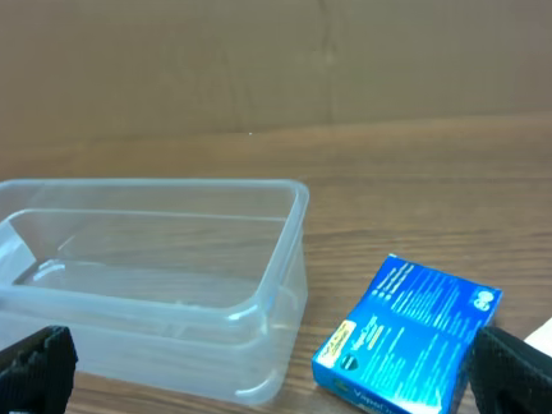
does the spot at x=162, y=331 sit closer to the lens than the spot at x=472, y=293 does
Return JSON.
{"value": true}
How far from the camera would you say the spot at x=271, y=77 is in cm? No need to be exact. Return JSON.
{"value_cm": 61}
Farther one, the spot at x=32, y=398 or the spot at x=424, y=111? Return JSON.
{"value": "spot at x=424, y=111"}
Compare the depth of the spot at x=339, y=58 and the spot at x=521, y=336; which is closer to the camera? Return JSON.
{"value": "spot at x=521, y=336"}
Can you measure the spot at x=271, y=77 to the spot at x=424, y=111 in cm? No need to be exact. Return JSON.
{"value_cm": 23}
